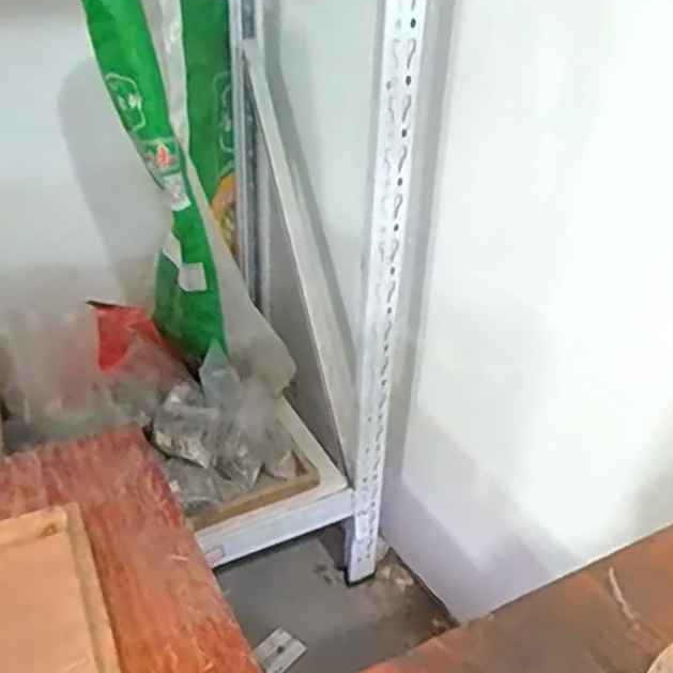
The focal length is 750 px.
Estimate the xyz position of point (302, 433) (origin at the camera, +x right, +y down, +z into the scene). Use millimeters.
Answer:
(-58, 164, 1269)

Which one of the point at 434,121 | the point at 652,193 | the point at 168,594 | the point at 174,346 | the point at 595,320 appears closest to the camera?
the point at 168,594

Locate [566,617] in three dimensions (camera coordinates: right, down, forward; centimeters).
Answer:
(11.3, 13.9, 36.9)

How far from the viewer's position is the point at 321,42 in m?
1.256

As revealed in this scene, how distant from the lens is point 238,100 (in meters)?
1.278

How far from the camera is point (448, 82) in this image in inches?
36.44

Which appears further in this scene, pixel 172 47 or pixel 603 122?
pixel 172 47

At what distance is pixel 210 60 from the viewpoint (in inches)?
47.69

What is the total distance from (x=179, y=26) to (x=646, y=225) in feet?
2.526

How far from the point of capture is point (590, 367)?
32.66 inches

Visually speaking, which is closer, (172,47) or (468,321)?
(468,321)

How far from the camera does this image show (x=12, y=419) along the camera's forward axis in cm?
102.7

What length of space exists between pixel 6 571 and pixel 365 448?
580 mm

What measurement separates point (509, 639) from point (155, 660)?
32.9 cm

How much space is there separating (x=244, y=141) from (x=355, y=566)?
2.469 ft

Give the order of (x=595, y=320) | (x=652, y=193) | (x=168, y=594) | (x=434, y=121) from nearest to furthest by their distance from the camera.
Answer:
(x=168, y=594) → (x=652, y=193) → (x=595, y=320) → (x=434, y=121)

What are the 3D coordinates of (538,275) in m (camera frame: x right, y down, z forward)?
(0.240, -0.072, 0.897)

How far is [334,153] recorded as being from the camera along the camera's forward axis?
1.312 metres

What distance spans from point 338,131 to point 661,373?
74.9 cm

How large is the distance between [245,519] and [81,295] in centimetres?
47.8

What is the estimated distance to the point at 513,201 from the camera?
900mm

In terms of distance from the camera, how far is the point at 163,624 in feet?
1.976

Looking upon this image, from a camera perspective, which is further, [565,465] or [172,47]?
[172,47]
